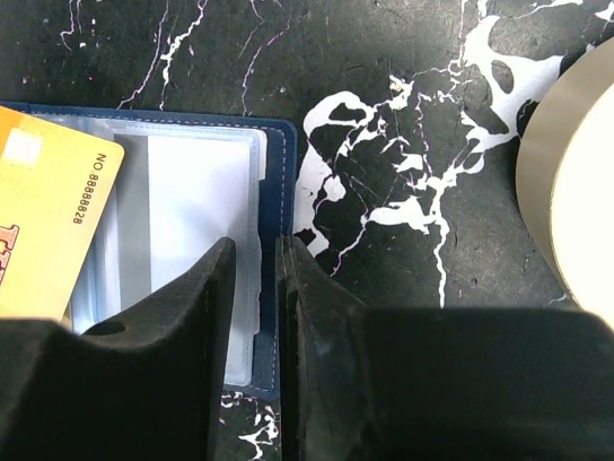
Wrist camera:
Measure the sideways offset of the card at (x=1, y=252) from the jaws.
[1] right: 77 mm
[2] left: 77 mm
[2] left: 77 mm
